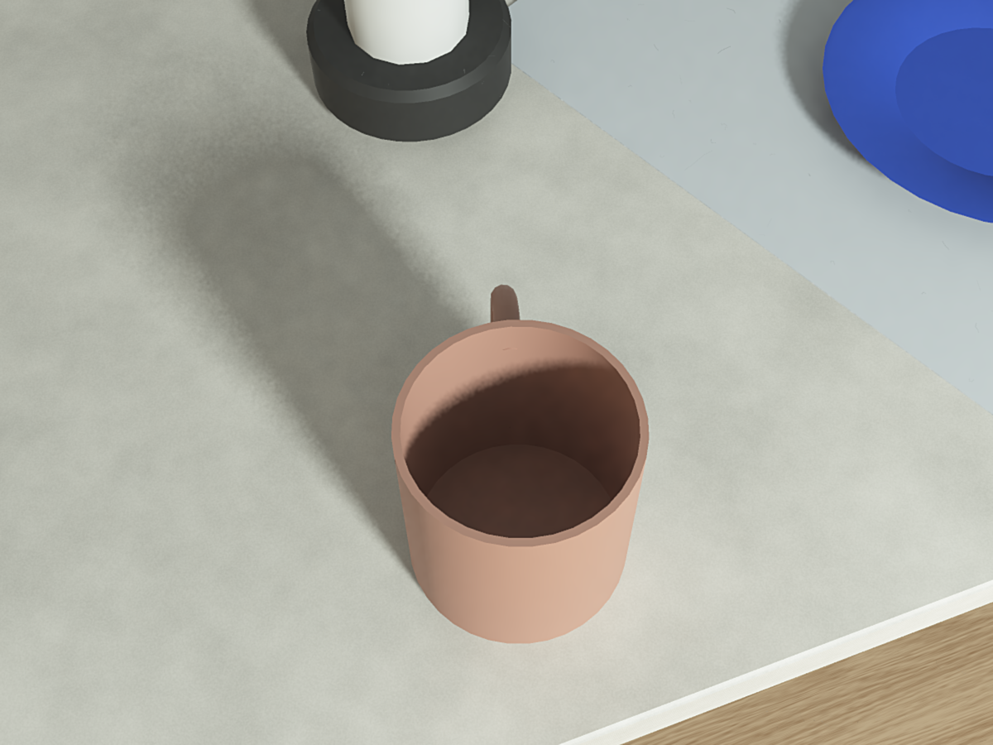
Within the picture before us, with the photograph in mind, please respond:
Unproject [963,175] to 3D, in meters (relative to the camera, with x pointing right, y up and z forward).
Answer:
(0.219, 0.092, 0.604)

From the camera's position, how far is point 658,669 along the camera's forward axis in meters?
0.492

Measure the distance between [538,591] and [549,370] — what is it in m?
0.084

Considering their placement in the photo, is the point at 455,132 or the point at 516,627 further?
the point at 455,132

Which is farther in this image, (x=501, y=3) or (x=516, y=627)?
(x=501, y=3)

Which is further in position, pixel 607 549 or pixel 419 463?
pixel 419 463

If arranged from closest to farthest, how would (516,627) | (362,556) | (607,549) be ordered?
(607,549) → (516,627) → (362,556)

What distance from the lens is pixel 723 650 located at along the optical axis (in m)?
0.496

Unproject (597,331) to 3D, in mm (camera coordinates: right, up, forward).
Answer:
(45, 18, 571)

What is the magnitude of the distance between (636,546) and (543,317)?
0.380ft

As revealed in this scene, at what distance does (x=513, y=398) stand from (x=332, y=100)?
0.202 m

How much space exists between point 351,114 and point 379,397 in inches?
5.88

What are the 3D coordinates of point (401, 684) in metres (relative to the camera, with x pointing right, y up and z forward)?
(-0.036, -0.118, 0.490)

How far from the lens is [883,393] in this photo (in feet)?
1.816

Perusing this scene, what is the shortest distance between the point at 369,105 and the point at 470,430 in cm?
17.9

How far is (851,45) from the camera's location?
64.0 centimetres

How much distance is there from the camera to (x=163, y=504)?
529 millimetres

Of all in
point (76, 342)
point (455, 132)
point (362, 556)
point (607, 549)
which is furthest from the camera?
point (455, 132)

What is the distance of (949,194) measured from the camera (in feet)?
1.938

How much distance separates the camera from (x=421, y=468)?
0.501 m

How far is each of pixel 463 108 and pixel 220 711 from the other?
297mm

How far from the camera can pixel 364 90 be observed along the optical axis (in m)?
0.600

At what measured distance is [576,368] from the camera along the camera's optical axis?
47.3 centimetres
